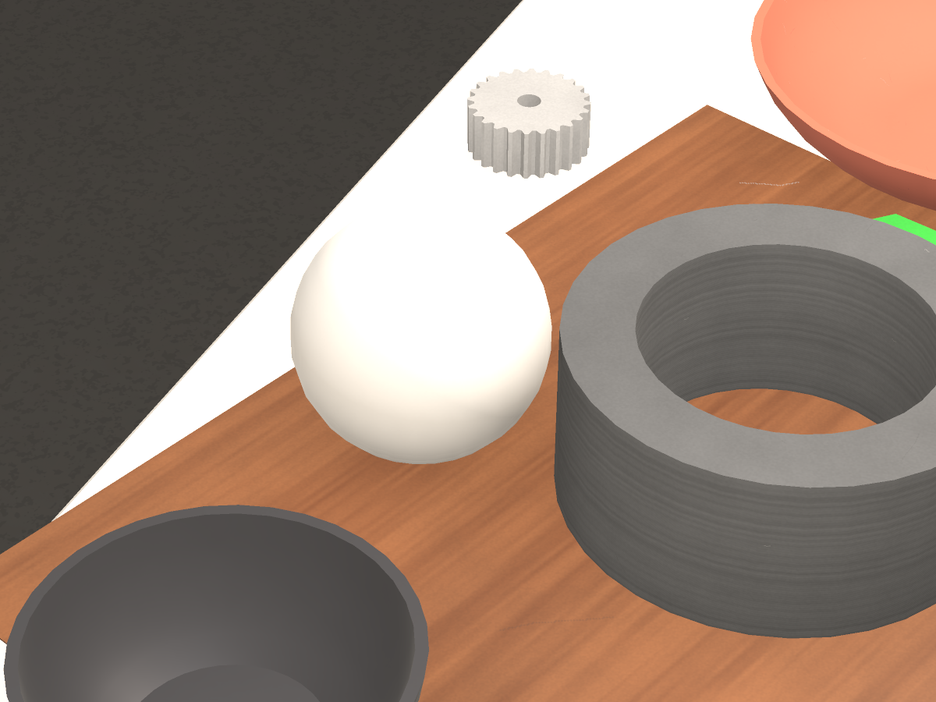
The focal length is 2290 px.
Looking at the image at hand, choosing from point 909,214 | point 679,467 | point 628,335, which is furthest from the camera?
point 909,214

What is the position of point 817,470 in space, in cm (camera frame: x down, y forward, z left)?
(2.7, 52.0, -7.9)

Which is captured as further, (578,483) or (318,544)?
(578,483)

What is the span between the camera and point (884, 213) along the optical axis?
686 millimetres

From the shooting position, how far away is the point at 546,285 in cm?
65.6

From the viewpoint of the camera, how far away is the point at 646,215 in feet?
2.244

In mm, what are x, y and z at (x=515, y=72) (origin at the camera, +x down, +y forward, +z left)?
(-88, 719, -15)

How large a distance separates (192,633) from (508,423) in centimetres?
9.7

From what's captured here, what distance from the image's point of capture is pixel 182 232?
2224 mm

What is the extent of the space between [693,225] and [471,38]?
6.388ft

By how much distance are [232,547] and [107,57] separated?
201.2 cm

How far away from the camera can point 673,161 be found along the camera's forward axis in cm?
70.7

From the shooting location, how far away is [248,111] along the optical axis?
2.398 m

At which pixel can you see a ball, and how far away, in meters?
[420, 332], 0.550 meters

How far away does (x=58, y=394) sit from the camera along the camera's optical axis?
2.028 meters

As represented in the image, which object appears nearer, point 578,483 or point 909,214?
point 578,483

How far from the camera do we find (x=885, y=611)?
21.48 inches
